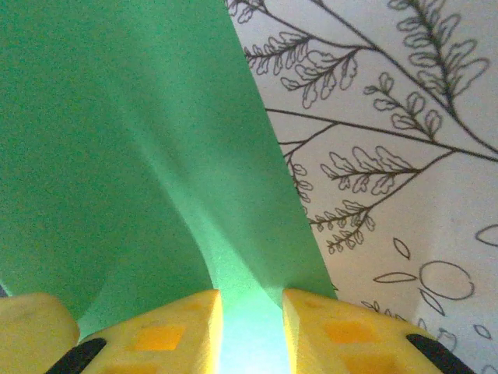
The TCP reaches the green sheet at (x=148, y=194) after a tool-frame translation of 3.0 cm left, 3.4 cm up and 0.7 cm forward.
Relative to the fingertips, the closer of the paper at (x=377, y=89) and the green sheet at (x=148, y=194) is the green sheet.
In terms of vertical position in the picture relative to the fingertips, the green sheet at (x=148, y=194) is further up.
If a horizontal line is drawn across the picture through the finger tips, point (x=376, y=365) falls below it.
